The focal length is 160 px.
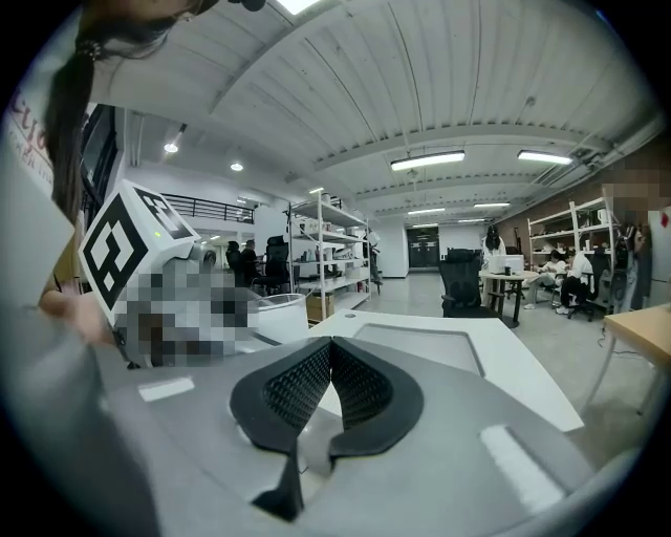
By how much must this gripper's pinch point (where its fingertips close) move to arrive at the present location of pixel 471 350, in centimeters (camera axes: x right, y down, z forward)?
(34.1, 15.6, 18.6)

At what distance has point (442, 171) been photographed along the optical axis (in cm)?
251.0

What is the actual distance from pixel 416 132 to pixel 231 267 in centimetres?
336.8

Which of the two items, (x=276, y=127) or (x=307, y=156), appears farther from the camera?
(x=307, y=156)

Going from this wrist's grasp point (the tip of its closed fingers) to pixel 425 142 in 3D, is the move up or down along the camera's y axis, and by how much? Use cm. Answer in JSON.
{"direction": "up", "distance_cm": 161.4}

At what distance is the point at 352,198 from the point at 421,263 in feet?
10.942

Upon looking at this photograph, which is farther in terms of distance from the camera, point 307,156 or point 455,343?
point 307,156

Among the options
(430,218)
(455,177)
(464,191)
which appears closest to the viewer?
(455,177)

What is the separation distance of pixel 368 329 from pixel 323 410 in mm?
313

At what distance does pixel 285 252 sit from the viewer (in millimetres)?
2269

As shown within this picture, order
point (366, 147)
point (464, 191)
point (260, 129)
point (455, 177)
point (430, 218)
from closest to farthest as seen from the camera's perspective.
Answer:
point (260, 129)
point (366, 147)
point (455, 177)
point (464, 191)
point (430, 218)

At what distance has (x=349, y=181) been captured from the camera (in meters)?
3.178

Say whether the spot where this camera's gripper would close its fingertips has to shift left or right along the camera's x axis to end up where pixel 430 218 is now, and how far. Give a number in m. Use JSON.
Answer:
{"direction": "right", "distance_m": 3.193}

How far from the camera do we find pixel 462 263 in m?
1.378

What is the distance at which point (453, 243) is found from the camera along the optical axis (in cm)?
457.7

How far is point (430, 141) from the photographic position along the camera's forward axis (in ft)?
4.922

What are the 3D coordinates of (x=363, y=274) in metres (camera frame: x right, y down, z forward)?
(0.515, 0.156, 2.959)

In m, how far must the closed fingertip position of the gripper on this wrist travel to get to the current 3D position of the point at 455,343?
0.434

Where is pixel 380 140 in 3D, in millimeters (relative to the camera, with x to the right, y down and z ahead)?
(616, -1764, 1832)

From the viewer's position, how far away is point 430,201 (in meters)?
4.280

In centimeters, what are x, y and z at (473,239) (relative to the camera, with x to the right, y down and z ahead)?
(453.5, -87.2, 423.6)

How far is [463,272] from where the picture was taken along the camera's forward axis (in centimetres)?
135.1

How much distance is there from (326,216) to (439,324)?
88.54 inches

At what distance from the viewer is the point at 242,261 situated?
2362mm

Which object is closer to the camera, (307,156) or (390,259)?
(307,156)

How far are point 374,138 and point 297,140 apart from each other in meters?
1.067

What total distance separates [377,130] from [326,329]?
7.687 feet
